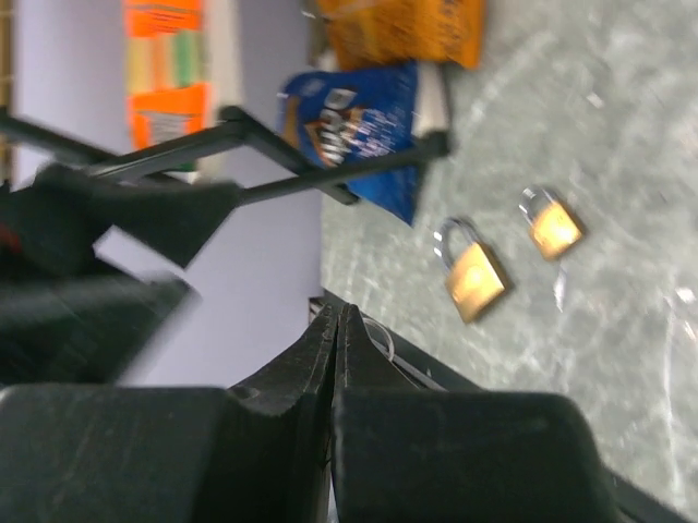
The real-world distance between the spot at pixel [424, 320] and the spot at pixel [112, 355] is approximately 37 centimeters.
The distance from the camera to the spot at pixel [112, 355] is 18 centimeters.
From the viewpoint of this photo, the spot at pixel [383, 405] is 3 centimeters away.
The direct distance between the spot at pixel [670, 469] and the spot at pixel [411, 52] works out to 40 centimeters.
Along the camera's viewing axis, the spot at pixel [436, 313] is 48 centimeters out.
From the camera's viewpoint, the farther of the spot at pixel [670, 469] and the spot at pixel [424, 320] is the spot at pixel [424, 320].
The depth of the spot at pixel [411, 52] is 42 centimeters.
